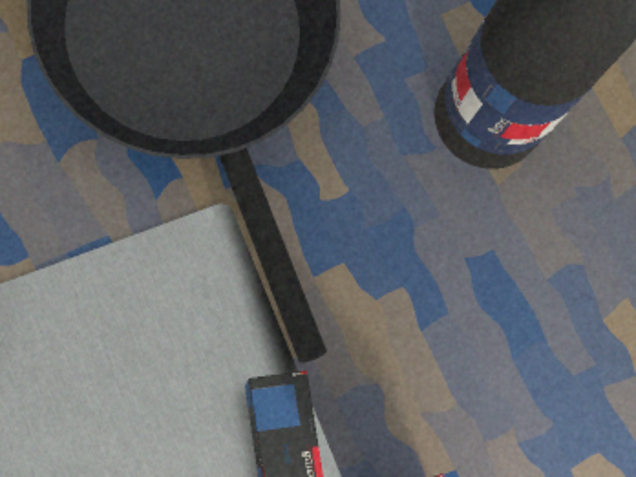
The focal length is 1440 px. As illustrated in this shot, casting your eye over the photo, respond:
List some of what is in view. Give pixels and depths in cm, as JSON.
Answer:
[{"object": "bottle", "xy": [541, 46], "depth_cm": 91.8}]

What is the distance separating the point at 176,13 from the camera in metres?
1.139

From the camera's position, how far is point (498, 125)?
3.449ft

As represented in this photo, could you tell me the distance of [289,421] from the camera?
1036mm

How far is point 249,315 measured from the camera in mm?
1091

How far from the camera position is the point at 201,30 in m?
1.138

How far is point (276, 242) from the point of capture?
1050 mm

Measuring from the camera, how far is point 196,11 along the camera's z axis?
1.141m

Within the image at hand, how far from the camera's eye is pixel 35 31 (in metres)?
1.081
